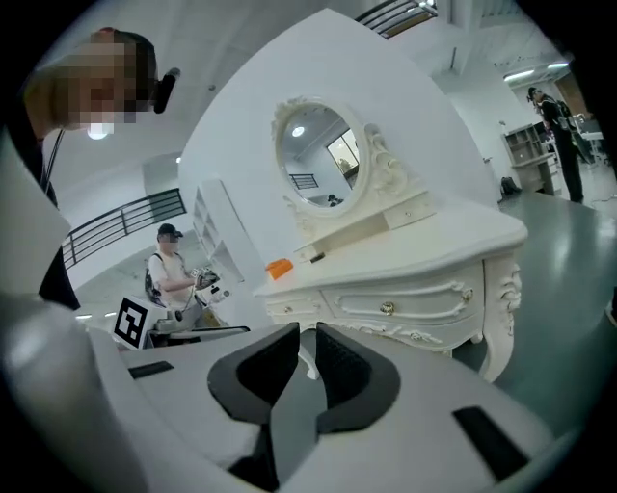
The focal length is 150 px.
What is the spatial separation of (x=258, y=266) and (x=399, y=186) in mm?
1326

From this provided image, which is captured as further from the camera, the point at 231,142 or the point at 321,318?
the point at 231,142

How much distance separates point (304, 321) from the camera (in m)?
0.563

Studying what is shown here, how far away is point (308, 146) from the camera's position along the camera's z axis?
71.4cm

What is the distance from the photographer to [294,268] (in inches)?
31.87

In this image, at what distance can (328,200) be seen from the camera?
0.776m

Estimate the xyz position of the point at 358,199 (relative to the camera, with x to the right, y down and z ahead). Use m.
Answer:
(0.228, -0.236, 0.641)

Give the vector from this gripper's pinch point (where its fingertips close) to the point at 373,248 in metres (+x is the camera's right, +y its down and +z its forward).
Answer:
(0.213, -0.057, 0.338)

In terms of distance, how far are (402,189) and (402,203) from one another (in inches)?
5.12

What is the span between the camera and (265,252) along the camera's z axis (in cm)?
130.9

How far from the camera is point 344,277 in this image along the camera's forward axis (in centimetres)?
36.5

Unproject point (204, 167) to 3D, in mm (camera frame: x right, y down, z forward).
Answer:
(-1262, -1011, 1406)

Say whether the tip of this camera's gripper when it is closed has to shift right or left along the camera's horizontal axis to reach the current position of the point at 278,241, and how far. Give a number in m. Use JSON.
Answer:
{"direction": "left", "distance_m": 0.236}

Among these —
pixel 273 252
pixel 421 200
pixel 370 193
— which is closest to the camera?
pixel 421 200

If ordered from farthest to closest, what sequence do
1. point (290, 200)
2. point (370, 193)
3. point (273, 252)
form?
point (273, 252) → point (290, 200) → point (370, 193)

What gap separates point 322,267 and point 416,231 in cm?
34.6

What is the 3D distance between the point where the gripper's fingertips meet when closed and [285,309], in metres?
0.548

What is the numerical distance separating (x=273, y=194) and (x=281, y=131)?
16.08 inches

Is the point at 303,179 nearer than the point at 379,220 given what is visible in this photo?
No

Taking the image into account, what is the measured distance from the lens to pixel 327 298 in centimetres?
43.7

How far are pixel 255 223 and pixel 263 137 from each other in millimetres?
684

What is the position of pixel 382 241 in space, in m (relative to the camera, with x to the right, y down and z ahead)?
(0.247, -0.031, 0.463)

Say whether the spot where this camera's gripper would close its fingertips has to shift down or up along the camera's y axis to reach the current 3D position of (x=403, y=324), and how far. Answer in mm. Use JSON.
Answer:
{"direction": "down", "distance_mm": 123}

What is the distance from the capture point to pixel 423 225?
0.372 meters

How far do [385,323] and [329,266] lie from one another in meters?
0.265

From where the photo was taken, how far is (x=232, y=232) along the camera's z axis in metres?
1.305

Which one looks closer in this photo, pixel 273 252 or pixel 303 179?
pixel 303 179
